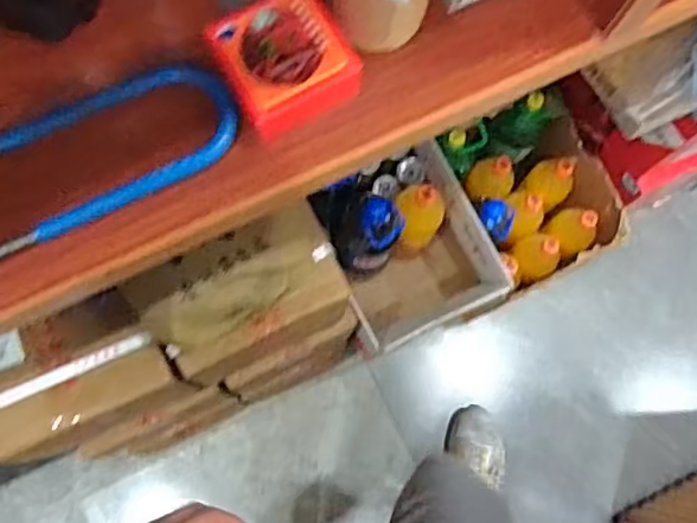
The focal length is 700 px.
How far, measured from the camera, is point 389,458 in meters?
1.436

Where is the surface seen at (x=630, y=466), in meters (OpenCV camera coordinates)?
(0.585, 0.433, 1.458)

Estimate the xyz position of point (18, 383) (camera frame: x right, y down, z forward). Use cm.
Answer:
(-37.7, 14.1, 77.4)

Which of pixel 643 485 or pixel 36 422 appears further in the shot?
pixel 643 485

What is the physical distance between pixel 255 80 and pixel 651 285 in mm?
1327

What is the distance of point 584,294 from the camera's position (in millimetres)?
1563

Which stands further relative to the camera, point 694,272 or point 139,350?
point 694,272

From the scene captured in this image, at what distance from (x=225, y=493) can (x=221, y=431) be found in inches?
5.07

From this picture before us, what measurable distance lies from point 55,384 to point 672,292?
1320mm

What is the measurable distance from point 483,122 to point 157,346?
0.756 meters

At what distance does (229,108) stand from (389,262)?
0.855 meters

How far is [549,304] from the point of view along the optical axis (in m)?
1.561

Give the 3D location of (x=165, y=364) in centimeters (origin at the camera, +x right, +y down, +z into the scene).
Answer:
(-21.4, 12.2, 79.7)

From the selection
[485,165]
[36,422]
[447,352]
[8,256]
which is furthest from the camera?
[447,352]

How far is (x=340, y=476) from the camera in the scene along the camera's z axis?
145.1cm

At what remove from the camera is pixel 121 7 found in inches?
21.56

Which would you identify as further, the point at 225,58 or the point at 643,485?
the point at 643,485

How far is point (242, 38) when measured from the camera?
49.1 cm

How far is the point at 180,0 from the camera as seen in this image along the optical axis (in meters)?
0.572

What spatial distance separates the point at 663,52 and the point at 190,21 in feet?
2.215

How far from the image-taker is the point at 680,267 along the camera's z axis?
1566 millimetres

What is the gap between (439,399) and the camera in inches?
58.65

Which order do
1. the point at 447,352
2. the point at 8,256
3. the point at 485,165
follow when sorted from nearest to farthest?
the point at 8,256, the point at 485,165, the point at 447,352
